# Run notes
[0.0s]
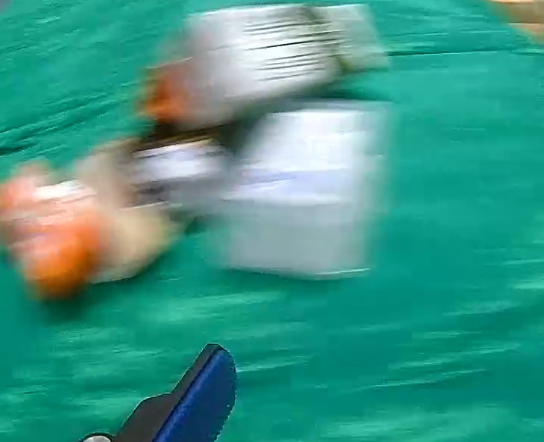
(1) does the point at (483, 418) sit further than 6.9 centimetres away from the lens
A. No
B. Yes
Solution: B. Yes
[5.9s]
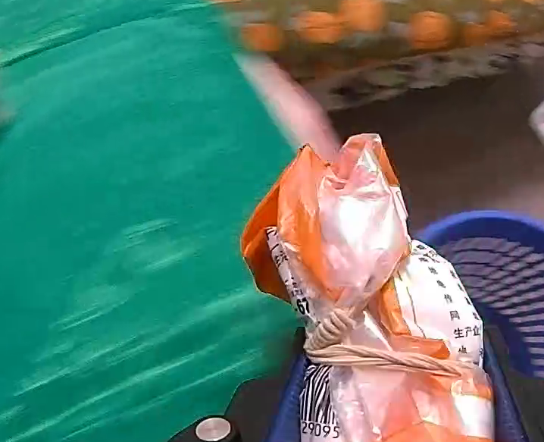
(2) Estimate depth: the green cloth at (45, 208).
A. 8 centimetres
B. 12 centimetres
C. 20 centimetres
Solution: C. 20 centimetres
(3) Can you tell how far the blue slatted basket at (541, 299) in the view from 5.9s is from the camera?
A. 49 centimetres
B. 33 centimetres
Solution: A. 49 centimetres
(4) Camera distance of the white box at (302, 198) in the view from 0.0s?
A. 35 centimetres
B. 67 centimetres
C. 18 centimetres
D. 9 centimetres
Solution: C. 18 centimetres
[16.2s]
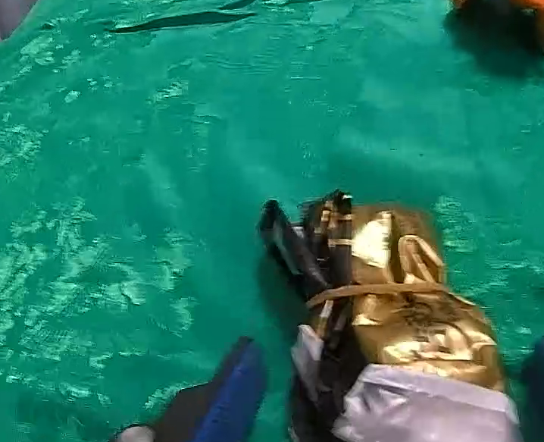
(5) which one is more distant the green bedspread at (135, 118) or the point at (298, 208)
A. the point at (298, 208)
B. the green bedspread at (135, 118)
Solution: B. the green bedspread at (135, 118)
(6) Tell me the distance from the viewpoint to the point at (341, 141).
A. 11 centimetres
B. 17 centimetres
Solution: B. 17 centimetres
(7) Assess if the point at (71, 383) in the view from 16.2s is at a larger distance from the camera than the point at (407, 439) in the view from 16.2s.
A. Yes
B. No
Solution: A. Yes
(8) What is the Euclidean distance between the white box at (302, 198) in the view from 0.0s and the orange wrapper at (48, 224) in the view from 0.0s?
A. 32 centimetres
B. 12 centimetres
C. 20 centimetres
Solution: B. 12 centimetres
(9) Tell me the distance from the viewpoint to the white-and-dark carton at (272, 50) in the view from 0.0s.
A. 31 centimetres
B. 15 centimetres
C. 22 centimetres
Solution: C. 22 centimetres
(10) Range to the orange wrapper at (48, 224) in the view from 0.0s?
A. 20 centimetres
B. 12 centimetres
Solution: A. 20 centimetres
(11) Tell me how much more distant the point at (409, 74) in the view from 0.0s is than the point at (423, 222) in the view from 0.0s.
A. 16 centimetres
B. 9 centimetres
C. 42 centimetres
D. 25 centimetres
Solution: B. 9 centimetres
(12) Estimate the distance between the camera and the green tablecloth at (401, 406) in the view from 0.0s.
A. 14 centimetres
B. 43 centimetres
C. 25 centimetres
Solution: A. 14 centimetres
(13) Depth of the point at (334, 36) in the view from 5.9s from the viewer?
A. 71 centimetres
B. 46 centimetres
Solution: B. 46 centimetres
